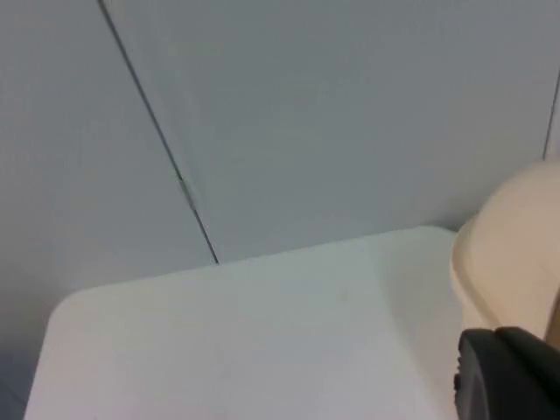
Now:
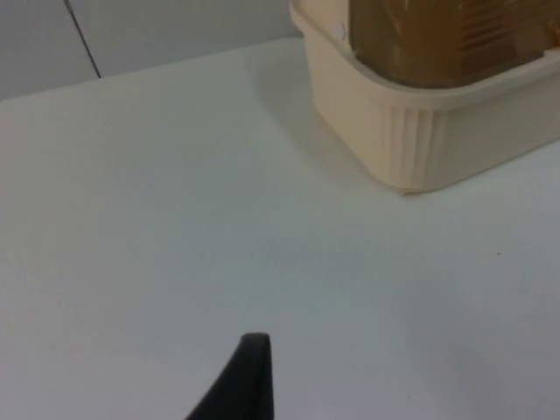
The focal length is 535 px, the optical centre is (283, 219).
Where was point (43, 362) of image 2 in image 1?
out of view
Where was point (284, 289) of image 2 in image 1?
out of view
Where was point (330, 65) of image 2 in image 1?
hidden
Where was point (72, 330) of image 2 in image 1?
out of view
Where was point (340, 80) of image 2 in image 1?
hidden
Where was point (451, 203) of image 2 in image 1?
out of view
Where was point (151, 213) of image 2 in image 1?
out of view
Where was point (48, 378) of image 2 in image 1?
out of view
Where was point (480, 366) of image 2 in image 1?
out of view
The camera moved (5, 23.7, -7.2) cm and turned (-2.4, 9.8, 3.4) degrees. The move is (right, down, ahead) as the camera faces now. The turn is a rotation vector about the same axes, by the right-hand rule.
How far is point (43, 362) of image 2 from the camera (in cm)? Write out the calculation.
Same point in image 1: out of view, so can't triangulate
Depth by eye ≈ 43.7 cm
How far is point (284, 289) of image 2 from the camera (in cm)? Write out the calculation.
Same point in image 1: out of view, so can't triangulate
Depth by eye ≈ 46.5 cm
